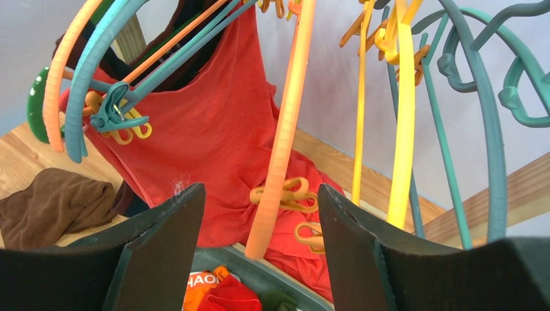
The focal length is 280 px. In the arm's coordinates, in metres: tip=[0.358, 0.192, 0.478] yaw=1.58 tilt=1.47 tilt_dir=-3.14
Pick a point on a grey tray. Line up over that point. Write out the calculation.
Grey tray: pixel (258, 276)
Going straight down, the gripper lands at: (246, 296)
Error right in the picture: about 0.021 m
Error up in the picture: about 0.041 m
Picture right, in the arm's axes = (cos(yaw), sin(yaw)) = (cos(1.58), sin(1.58)) = (-0.009, 1.000)
Picture up, in the arm's axes = (-sin(yaw), cos(yaw)) = (-1.000, -0.009)
Move = error right * picture right + error up * picture up = 0.021 * (-0.009, 1.000) + 0.041 * (-1.000, -0.009) = (-0.041, 0.021) m
New position = tip + move = (0.358, 0.192) + (-0.041, 0.021) = (0.317, 0.213) m
Length of the move = sqrt((-0.041)^2 + 0.021^2) = 0.046 m
Lined up before moving (within 0.02 m)? 0.046 >= 0.02, so no
